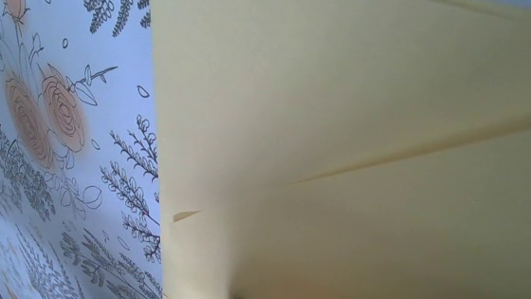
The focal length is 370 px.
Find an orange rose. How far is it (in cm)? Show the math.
Pixel: (26, 115)
Edges: (10, 80), (48, 167)
Apparent size = √((48 - 10)² + (167 - 80)²) = 95 px
Actual size ≈ 3.8 cm
Depth = focal length × actual size / apparent size = 370 × 3.8 / 95 = 14.8 cm
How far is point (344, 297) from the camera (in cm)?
6.7
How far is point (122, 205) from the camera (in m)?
0.118
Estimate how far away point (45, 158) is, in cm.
15.5
